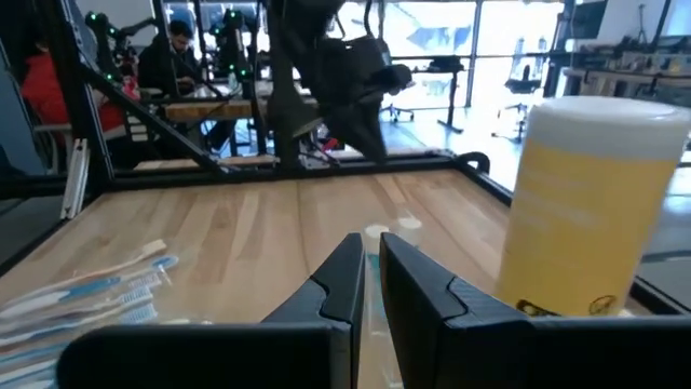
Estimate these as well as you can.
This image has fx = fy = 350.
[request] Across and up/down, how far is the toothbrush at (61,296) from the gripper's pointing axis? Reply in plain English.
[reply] Aligning the claw with the toothbrush at (61,296) in the end effector's frame takes 0.326 meters to the left and 0.190 meters down.
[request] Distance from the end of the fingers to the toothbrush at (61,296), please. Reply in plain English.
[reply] The toothbrush at (61,296) is located 0.438 meters from the end effector's fingertips.
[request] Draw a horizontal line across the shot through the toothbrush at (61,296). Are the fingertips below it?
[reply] No.
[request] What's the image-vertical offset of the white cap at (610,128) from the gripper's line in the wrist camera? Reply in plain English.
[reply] In the eye-in-hand camera, the up/down gap between the gripper's aim and the white cap at (610,128) is 0.013 meters up.
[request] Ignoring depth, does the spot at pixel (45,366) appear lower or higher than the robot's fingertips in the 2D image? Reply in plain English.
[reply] In the 2D image, the spot at pixel (45,366) appears lower than the robot's fingertips.
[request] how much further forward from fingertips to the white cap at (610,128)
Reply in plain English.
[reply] The along-axis distance from the fingertips to the white cap at (610,128) works out to 0.140 meters.
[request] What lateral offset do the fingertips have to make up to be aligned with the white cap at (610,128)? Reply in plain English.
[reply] The left/right displacement of the white cap at (610,128) relative to the tool tip is 0.171 meters to the right.
